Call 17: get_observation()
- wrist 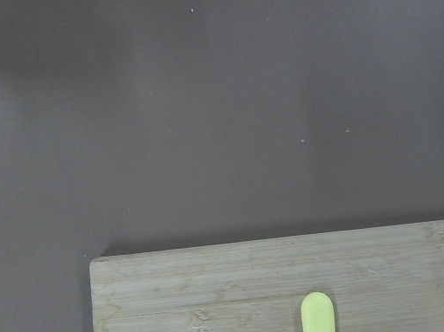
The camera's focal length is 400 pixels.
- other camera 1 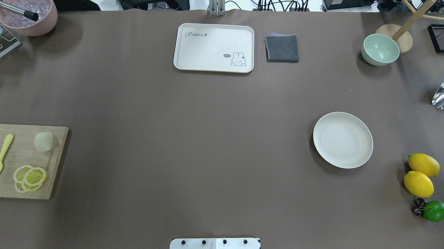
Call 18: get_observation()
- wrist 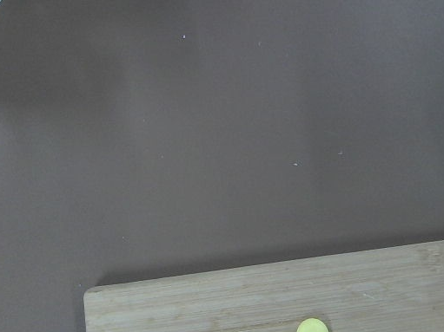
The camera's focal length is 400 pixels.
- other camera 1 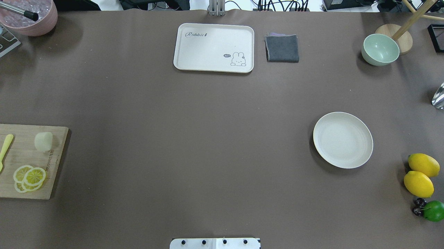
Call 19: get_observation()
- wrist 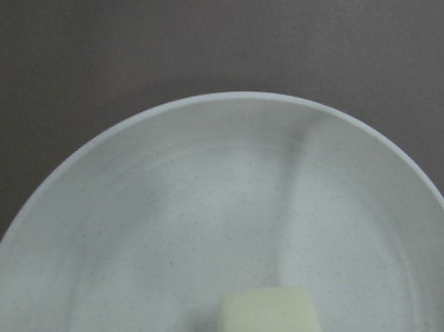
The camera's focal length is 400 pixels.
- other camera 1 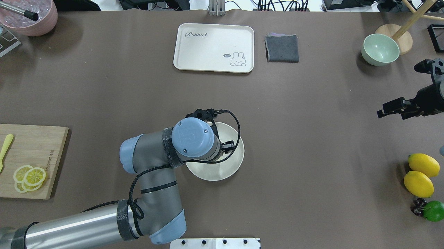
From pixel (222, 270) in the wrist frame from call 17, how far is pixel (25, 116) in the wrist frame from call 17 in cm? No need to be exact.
19
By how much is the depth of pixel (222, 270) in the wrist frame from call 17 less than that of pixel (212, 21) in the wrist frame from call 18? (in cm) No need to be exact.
5
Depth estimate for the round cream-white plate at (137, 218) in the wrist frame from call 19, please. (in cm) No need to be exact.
18
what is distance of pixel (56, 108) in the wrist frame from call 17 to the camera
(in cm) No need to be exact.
31
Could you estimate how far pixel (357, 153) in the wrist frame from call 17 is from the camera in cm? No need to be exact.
30
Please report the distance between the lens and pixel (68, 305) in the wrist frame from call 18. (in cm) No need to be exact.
30
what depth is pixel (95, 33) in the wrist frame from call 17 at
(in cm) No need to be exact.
32
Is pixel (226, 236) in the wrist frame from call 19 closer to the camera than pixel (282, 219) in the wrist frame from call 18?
Yes.
